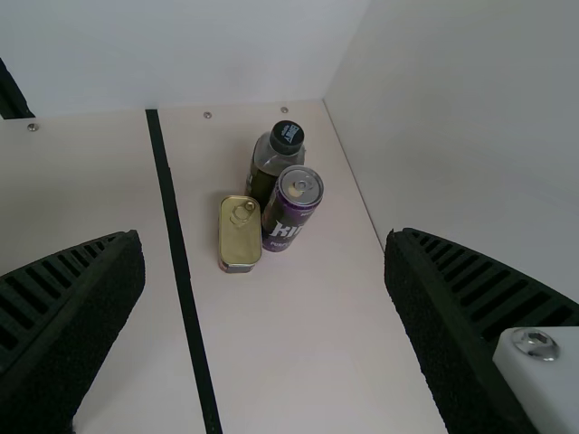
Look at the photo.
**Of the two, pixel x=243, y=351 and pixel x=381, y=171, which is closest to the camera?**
pixel x=243, y=351

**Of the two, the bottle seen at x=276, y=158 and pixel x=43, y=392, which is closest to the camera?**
pixel x=43, y=392

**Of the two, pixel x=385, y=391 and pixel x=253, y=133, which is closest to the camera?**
pixel x=385, y=391

